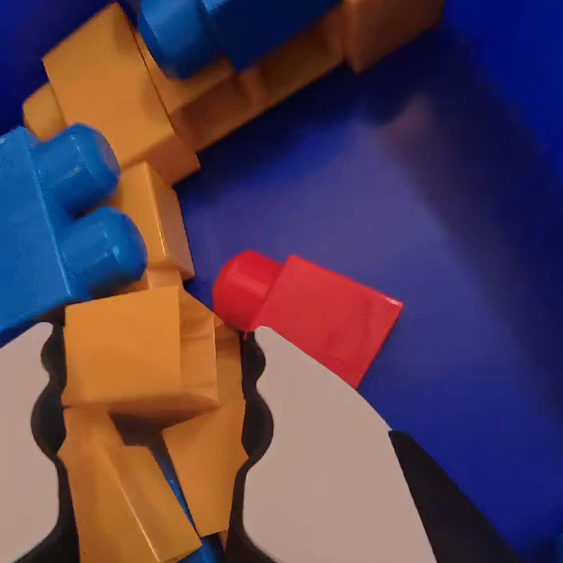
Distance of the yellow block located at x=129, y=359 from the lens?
Roughly 13.6 cm

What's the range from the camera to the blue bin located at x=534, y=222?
Roughly 19.5 cm

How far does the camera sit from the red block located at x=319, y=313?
Roughly 17.1 cm

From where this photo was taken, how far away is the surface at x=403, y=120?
Roughly 21.0 cm

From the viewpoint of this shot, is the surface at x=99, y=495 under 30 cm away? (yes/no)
Yes

